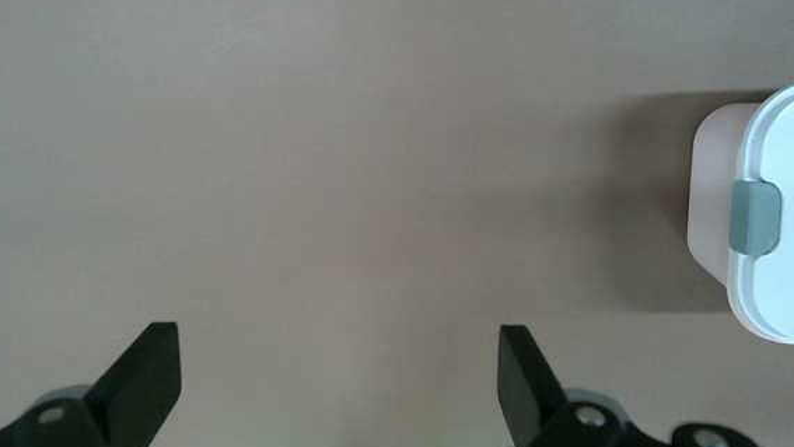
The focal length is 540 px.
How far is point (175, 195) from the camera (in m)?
0.662
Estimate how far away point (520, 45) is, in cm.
61.0
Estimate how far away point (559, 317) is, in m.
0.659
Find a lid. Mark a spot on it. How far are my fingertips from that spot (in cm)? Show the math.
Where the fingertips would meet: at (338, 354), depth ≈ 16.4 cm
Lid: at (770, 283), depth ≈ 47.6 cm
Forward = object depth − fingertip depth = 47.6 − 16.4 = 31.2 cm
Right of the fingertips ≈ 36.3 cm
Down from the fingertips ≈ 5.7 cm
Total distance = √(forward² + right² + down²) = √(31.2² + 36.3² + 5.7²) = 48.2 cm
